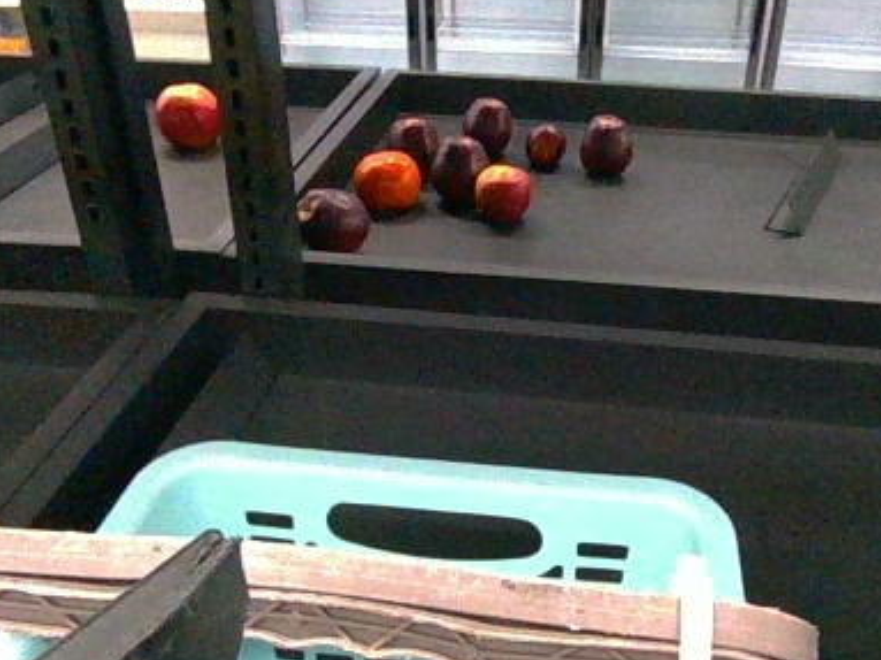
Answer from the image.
- Hey, how wide's the apple @ (507, 189)? Roughly is fine. Say it as you would aloud.
- Seven centimetres.
- If I'm looking through this camera, how far away is the shallow black tray @ (776, 415)? Roughly is fine. Say it as you would aloud.
- Eighty-two centimetres.
- what is distance between the apple @ (507, 189) and the shallow black tray @ (776, 415)
Roughly is fine. Say it as you would aloud.
- Fifty-one centimetres.
- Looking at this photo, what's the depth of the apple @ (507, 189)? Roughly is fine. Say it as you would aloud.
- One hundred eighteen centimetres.
